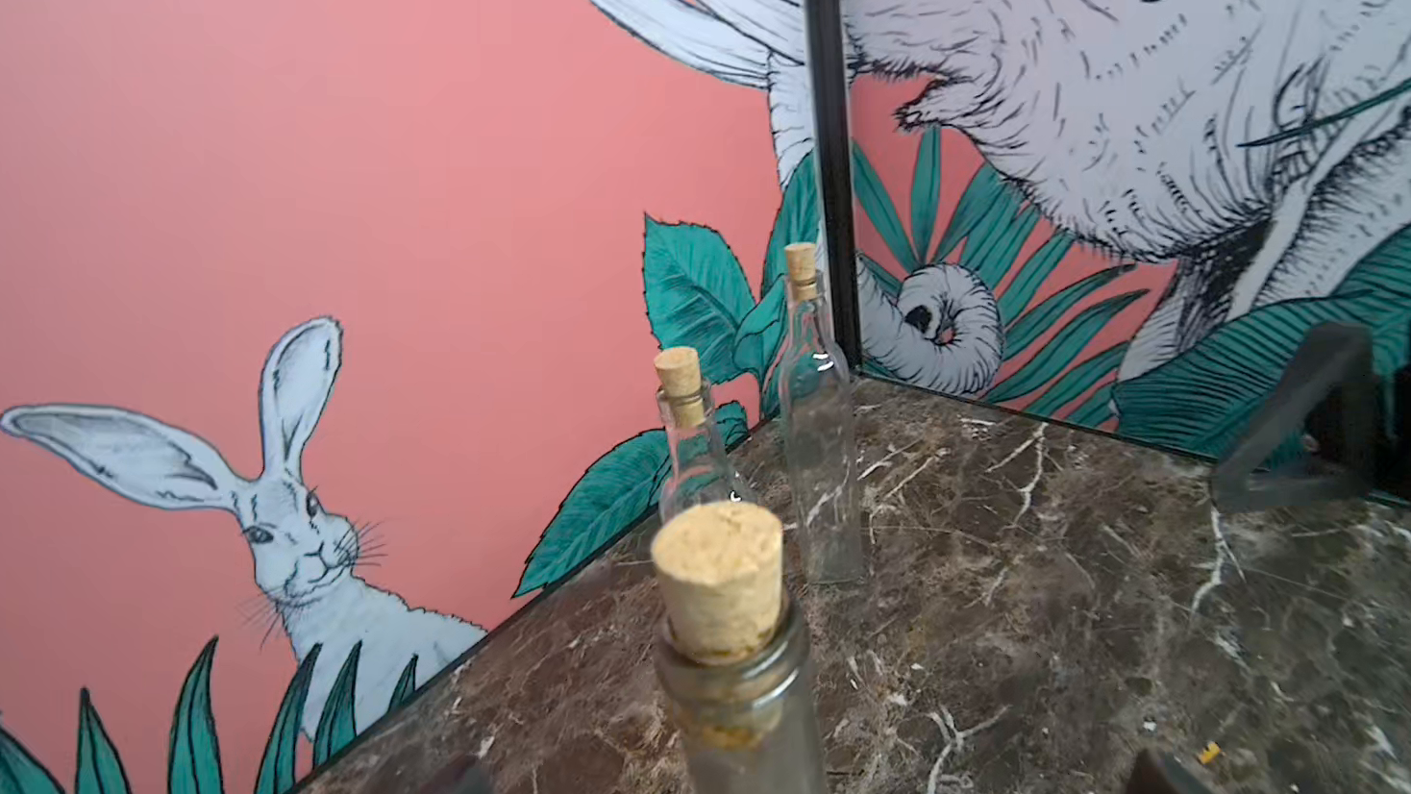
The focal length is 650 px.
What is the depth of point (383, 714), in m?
0.539
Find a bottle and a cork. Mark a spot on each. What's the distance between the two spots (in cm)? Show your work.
Bottle: at (815, 374), depth: about 48.0 cm
Cork: at (719, 542), depth: about 10.8 cm
Offset across the image: about 5.5 cm
Depth offset = 48.0 - 10.8 = 37.2 cm
Total distance = sqrt(offset across the image^2 + depth offset^2) = sqrt(5.5^2 + 37.2^2) = 37.6 cm
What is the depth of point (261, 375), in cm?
43.3
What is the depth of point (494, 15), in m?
0.509
